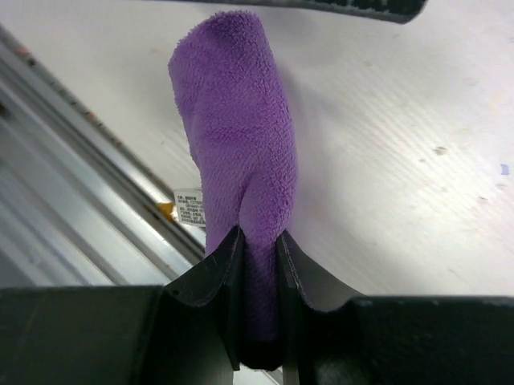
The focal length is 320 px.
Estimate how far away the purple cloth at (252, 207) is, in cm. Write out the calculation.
Physical size ≈ 12.8 cm
Edge pixels: (213, 16), (277, 327)
Size in pixels = √((277 - 213)² + (327 - 16)²) = 318 px
Depth = focal length × physical size / size in pixels = 320 × 12.8 / 318 = 12.9 cm
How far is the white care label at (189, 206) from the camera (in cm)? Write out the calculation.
Physical size ≈ 2.2 cm
Edge pixels: (188, 189), (191, 225)
Size in pixels = √((191 - 188)² + (225 - 189)²) = 36 px
Depth = focal length × physical size / size in pixels = 320 × 2.2 / 36 = 19.6 cm
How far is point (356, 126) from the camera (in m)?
0.17
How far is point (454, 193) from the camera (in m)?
0.16
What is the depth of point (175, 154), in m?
0.19
